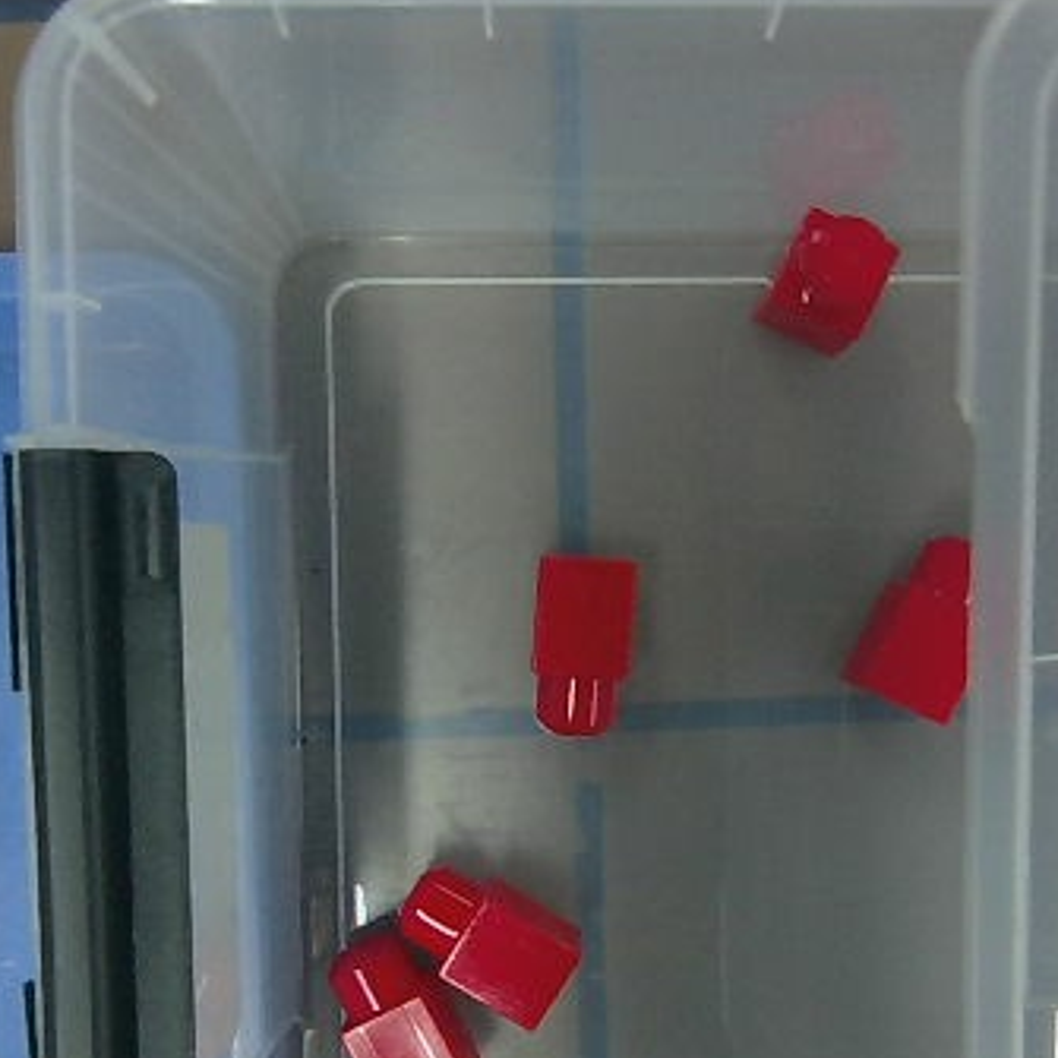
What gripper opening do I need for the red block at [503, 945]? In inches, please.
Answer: About 1.4 in.
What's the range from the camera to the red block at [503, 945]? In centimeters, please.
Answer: Depth: 47.5 cm.
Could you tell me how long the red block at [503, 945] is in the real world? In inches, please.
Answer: About 2.3 in, I think.
